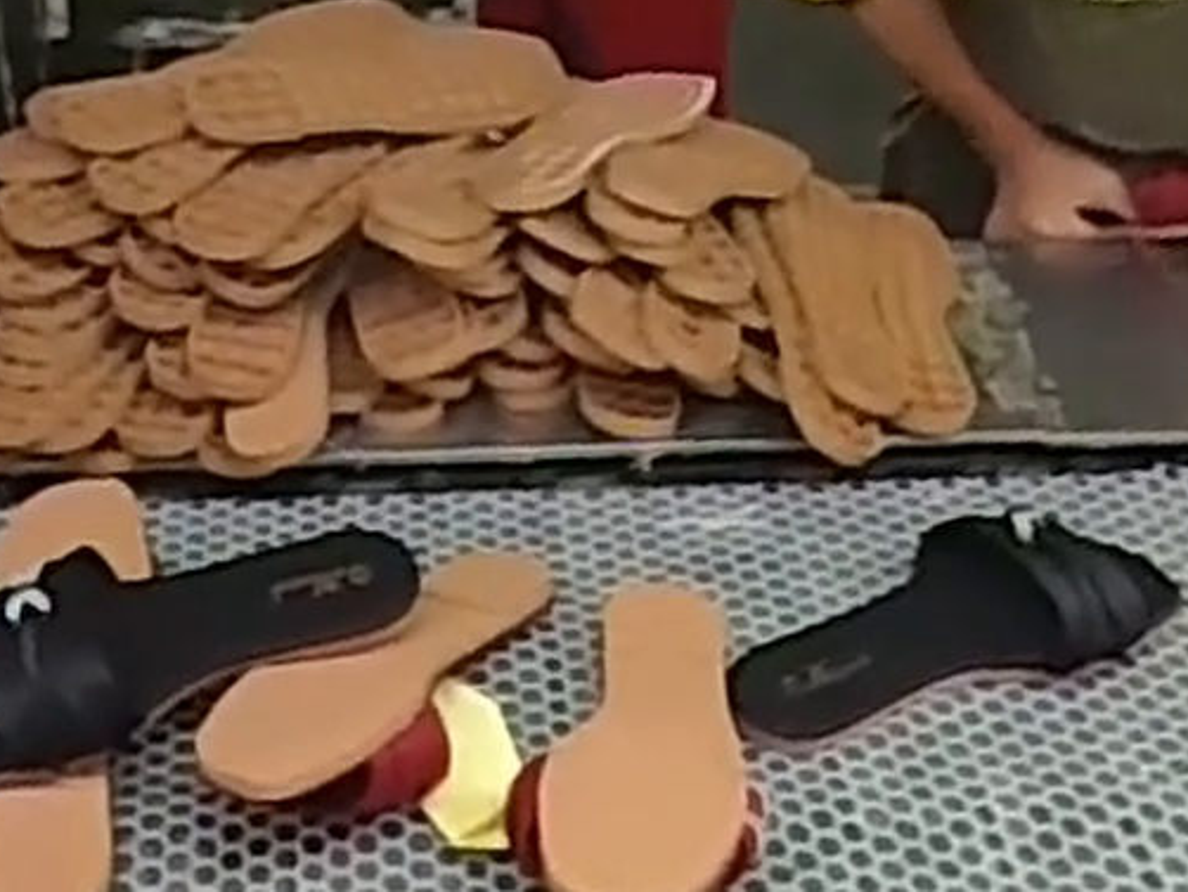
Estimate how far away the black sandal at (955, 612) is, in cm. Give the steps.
Edge pixels: (727, 700), (1173, 581)
Actual span ≈ 23.6 cm
Span in the image = sqrt((1173 - 727)^2 + (700 - 581)^2) = 462 px
Focal length ≈ 1870 px
Distance from the camera = focal length * actual span / span in the image = 1870 * 23.6 / 462 = 95.5 cm
